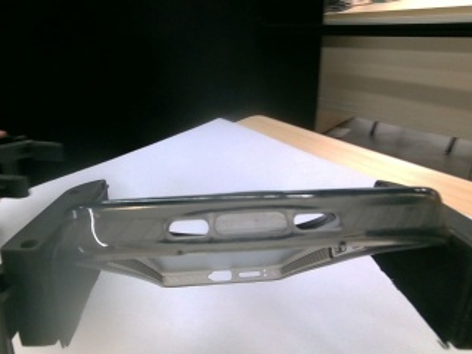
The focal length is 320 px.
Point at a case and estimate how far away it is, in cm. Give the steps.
Location: (250, 224)
Opposite edges: (67, 247), (444, 226)
Size in pixels = √((444 − 67)² + (247 − 226)²) = 378 px
Real size ≈ 8.2 cm
Distance from the camera = focal length × real size ÷ size in pixels = 320 × 8.2 ÷ 378 = 6.9 cm
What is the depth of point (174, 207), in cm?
6.7
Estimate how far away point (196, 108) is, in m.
1.527
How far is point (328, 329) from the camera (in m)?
0.255
